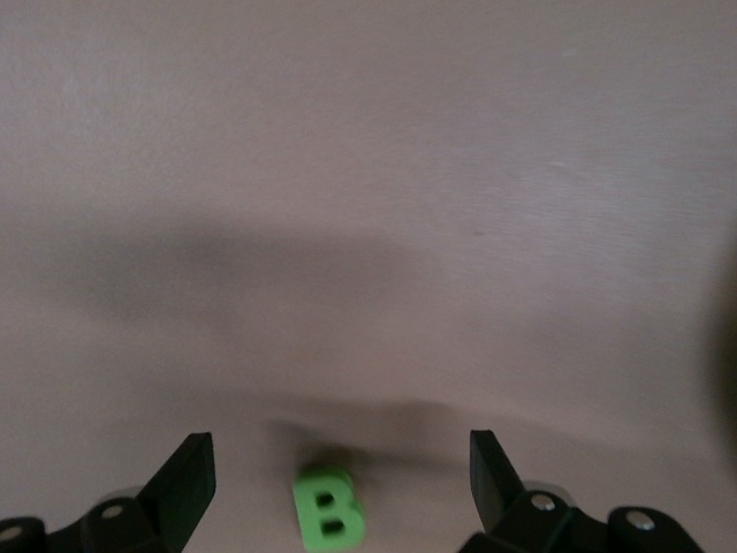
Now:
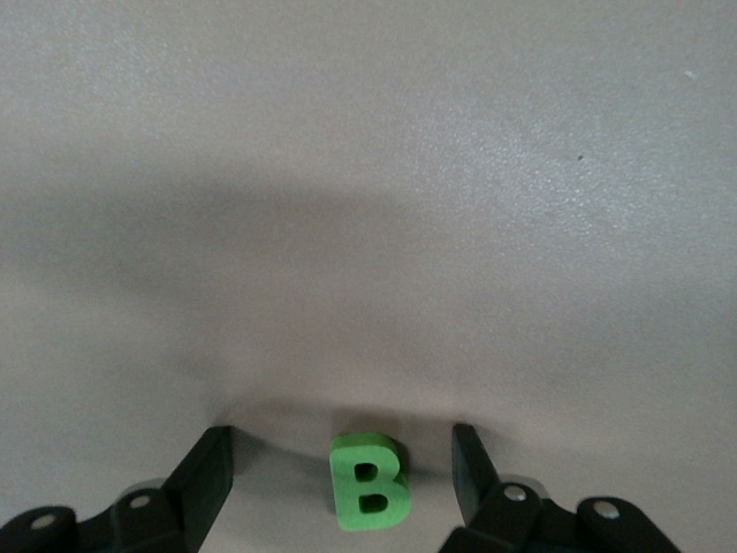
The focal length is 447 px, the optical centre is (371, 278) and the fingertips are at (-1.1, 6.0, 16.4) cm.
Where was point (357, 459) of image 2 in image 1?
[316, 490]
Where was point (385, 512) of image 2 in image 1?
[343, 535]
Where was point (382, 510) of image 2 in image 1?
[341, 534]
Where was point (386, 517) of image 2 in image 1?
[344, 540]
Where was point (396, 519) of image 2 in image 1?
[353, 541]
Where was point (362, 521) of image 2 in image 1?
[323, 542]
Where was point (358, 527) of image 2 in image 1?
[320, 546]
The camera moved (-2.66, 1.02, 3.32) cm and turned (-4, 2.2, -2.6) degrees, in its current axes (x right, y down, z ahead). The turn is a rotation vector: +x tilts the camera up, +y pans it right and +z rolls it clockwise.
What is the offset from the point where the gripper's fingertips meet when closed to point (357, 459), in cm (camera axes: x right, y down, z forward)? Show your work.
Same point in image 1: (316, 490)
Lens distortion: small
Corrected for the turn = (316, 490) rotated by (4, -2.2, 2.6) degrees = (292, 451)
Disparity in x = 292 - 357 = -65 px
Pixels from centre = 292 - 371 = -79 px
Depth = (focal length × move right - pixels from centre × move ahead) / disparity = (447 × (-2.66) - (-79) × 3.32) / (-65) = (-1189.02 - (-262.28)) / (-65) = -926.74 / (-65) = 14.3 cm
Right of the camera = (x - centre x) × depth / focal length = (357 - 371) × 14.3 / 447 = -0.4 cm
Down from the camera = (y - centre y) × depth / focal length = (459 - 278) × 14.3 / 447 = 5.8 cm
From the fingertips = (right, down, depth) - fingertips = (-0.4, 5.8, 14.3) - (-1.1, 6.0, 16.4) = (0.7, -0.2, -2.1) cm
Would closing now pinch that exact spot? yes
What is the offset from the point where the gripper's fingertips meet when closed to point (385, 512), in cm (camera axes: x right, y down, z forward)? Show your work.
Same point in image 1: (343, 535)
Lens distortion: small
Corrected for the turn = (343, 535) rotated by (4, -2.2, 2.6) degrees = (316, 494)
Disparity in x = 316 - 385 = -69 px
Pixels from centre = 316 - 371 = -55 px
Depth = (focal length × move right - pixels from centre × move ahead) / disparity = (447 × (-2.66) - (-55) × 3.32) / (-69) = (-1189.02 - (-182.6)) / (-69) = -1006.42 / (-69) = 14.6 cm
Right of the camera = (x - centre x) × depth / focal length = (385 - 371) × 14.6 / 447 = 0.5 cm
Down from the camera = (y - centre y) × depth / focal length = (512 - 278) × 14.6 / 447 = 7.6 cm
From the fingertips = (right, down, depth) - fingertips = (0.5, 7.6, 14.6) - (-1.1, 6.0, 16.4) = (1.6, 1.6, -1.8) cm
Would closing now pinch that exact spot? maybe
